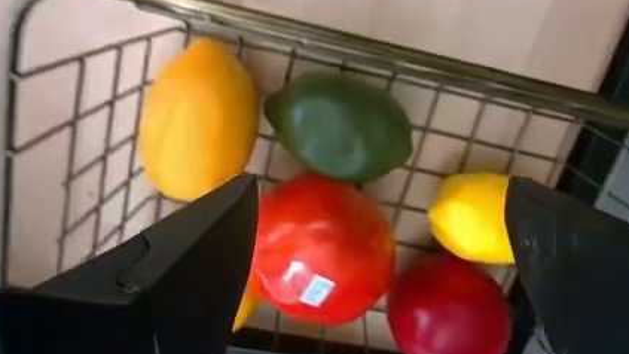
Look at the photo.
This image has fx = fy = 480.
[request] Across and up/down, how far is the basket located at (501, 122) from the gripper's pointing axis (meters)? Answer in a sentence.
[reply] To line the gripper up with the basket located at (501, 122) in its own frame, it should move 0.095 m to the right and 0.047 m down.
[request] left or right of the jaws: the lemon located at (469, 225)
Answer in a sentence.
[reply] To line up with the lemon located at (469, 225), the gripper must shift right.
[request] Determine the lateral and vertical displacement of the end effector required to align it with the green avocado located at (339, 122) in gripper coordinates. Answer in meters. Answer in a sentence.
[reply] To center the green avocado located at (339, 122) on the tool axis, the gripper moves 0.003 m to the left and 0.026 m down.
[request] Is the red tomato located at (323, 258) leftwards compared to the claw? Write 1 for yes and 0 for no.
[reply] 1
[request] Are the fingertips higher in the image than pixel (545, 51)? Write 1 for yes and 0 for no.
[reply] 0.
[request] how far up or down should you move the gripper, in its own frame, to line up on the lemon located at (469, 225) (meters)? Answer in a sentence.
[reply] The TCP, moving up or down in the gripper's own frame to center on the lemon located at (469, 225), needs to go 0.083 m down.
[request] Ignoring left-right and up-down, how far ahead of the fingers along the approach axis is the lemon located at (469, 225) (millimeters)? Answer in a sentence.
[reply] The gripper's remaining advance to be level with the lemon located at (469, 225) is 117 mm.
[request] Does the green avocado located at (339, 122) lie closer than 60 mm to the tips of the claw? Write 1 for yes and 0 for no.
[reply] 0
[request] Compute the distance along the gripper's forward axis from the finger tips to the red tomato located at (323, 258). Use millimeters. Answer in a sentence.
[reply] The approach-axis offset between the TCP and the red tomato located at (323, 258) is 95 mm.
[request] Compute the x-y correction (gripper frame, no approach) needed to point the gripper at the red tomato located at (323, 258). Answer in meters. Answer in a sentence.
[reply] To center the red tomato located at (323, 258) on the tool axis, the gripper moves 0.010 m to the left and 0.087 m down.
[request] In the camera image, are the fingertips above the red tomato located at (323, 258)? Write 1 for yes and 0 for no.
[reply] 1.
